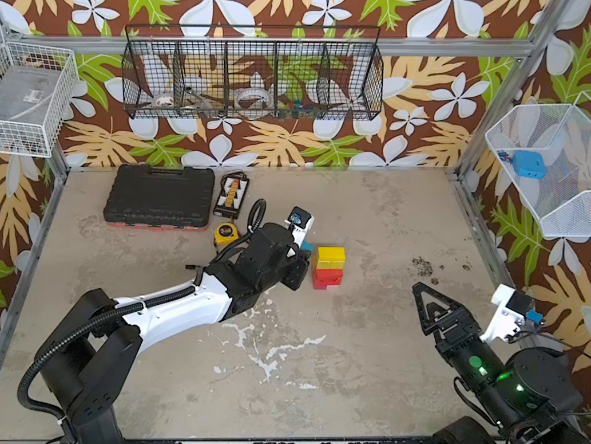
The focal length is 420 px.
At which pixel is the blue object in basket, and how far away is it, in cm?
(527, 162), 87.8 cm
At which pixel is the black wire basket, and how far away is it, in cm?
(211, 71), 100.6 cm
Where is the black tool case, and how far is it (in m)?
(147, 197), 1.105 m
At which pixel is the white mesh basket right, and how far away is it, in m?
(579, 174), 0.830 m
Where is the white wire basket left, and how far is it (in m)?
(14, 97), 0.869 m
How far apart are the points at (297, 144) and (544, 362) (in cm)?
82.3
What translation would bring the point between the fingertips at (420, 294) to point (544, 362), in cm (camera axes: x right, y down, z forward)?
6.8, 4.5, -18.0
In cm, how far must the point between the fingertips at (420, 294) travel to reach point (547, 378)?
21.2
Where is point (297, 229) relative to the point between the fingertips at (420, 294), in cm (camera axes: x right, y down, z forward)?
-18.8, -10.1, 7.6
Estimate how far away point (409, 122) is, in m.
1.146
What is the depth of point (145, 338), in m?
0.487
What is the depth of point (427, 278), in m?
1.007
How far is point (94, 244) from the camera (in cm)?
108.0
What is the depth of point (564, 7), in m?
0.865
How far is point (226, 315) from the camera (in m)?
0.626
